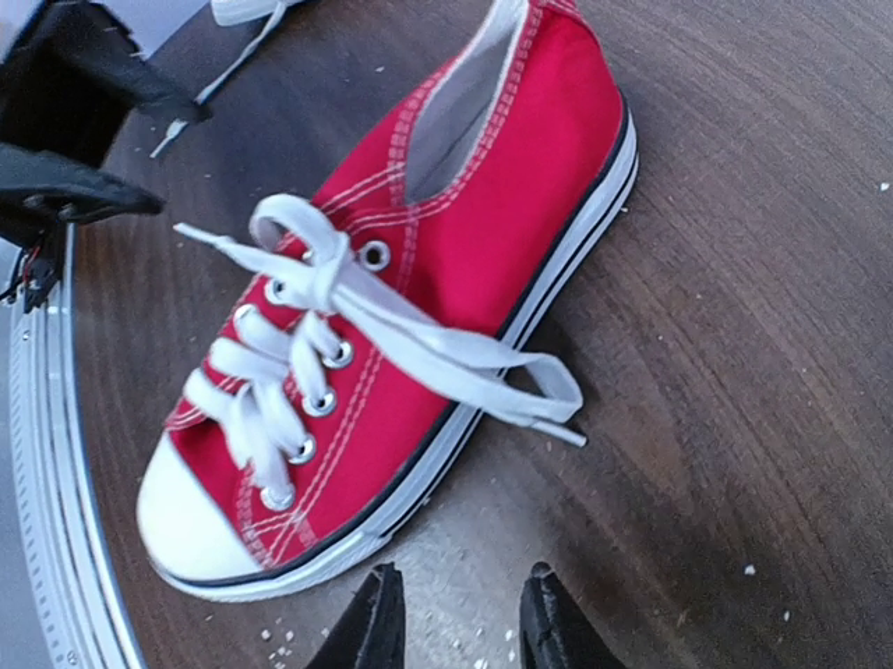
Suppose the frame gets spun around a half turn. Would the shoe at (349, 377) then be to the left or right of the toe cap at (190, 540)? Left
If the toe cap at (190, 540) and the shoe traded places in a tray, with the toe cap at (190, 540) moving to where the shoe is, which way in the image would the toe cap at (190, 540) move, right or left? Right
